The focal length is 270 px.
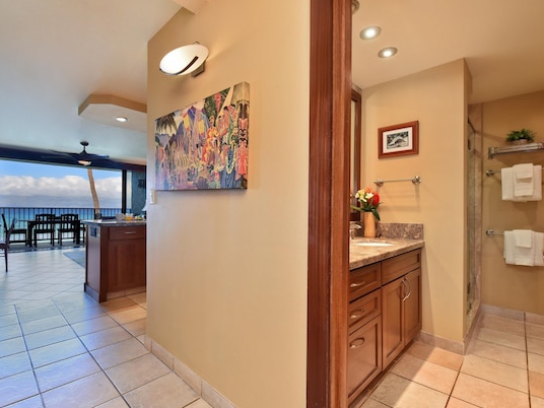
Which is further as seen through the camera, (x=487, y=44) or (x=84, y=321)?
(x=84, y=321)

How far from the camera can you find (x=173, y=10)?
1.82m

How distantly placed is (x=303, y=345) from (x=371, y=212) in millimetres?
1665

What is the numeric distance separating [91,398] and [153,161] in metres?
1.51

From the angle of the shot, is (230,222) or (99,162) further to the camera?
(99,162)

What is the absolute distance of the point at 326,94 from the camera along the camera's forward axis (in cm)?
103

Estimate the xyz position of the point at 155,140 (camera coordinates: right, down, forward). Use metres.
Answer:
(-0.85, -0.46, 1.93)

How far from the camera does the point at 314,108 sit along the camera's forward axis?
1.06 meters

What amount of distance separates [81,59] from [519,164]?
4.21 meters

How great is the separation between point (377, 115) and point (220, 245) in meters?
2.04

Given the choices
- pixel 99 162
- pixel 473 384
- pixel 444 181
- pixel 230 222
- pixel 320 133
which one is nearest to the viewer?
pixel 320 133

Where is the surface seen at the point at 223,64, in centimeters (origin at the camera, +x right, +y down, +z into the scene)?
(-26, -75, 147)

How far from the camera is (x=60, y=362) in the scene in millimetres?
1810

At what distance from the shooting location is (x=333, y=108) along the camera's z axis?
1.03 metres

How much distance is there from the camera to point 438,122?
2337mm

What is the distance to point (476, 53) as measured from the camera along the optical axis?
2.20 meters

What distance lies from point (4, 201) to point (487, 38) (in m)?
11.5

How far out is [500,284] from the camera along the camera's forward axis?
9.92 ft

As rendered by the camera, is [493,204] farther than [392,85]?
Yes

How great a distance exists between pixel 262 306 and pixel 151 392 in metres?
0.98

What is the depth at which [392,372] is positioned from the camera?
1.90 meters

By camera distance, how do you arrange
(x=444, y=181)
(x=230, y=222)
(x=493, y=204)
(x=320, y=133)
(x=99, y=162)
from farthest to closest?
(x=99, y=162)
(x=493, y=204)
(x=444, y=181)
(x=230, y=222)
(x=320, y=133)

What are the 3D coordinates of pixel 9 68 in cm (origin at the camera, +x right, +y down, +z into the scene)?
(-249, -129, 247)
